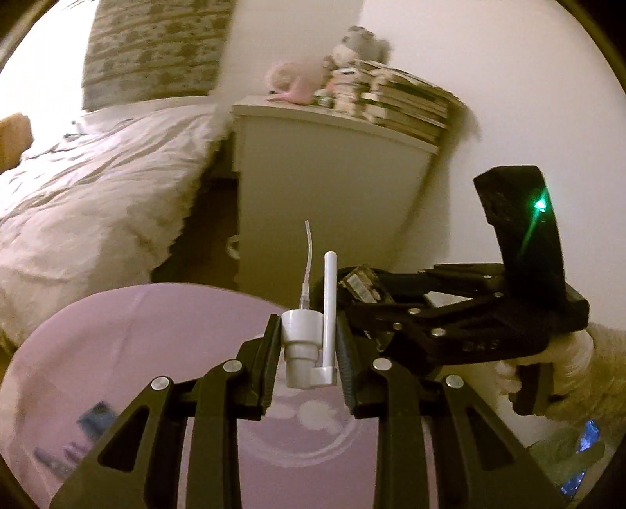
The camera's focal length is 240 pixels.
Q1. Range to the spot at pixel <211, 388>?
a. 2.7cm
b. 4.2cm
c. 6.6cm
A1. c

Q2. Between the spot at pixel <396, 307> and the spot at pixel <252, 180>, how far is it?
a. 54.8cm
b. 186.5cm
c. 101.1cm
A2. a

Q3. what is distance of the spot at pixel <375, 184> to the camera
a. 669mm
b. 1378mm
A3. a

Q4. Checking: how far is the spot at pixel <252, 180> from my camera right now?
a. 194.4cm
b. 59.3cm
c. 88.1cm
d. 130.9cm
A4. b

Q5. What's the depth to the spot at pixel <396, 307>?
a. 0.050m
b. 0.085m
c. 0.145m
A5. c

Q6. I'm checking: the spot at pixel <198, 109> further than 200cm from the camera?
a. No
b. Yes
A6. a

